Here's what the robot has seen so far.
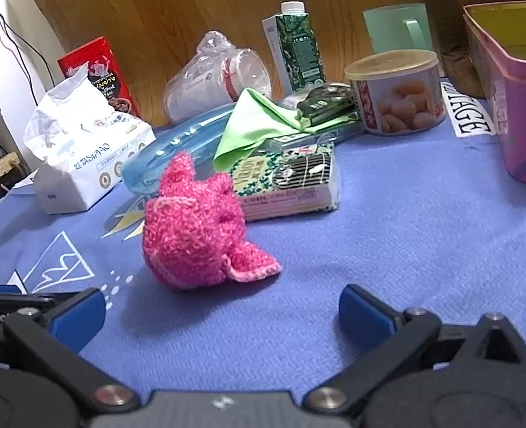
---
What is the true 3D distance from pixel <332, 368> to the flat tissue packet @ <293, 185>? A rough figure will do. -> around 0.12 m
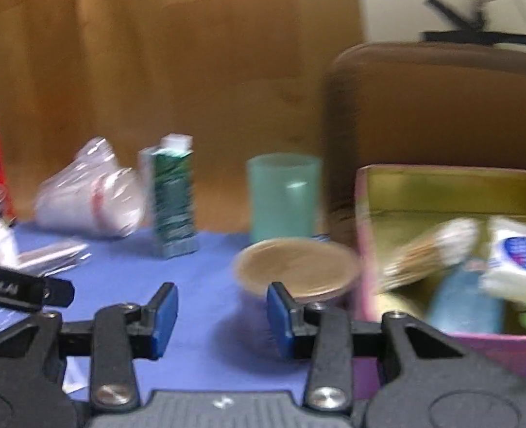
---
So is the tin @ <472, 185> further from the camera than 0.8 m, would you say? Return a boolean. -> false
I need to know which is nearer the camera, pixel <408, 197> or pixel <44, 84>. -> pixel <408, 197>
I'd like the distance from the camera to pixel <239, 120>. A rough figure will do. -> around 0.49 m
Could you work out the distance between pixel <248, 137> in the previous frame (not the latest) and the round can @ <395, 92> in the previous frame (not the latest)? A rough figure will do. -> around 0.13 m
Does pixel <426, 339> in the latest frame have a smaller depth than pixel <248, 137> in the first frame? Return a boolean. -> true
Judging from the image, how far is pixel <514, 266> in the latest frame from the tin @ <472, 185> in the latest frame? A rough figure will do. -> around 0.23 m
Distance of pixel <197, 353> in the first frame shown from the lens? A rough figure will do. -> around 0.16 m
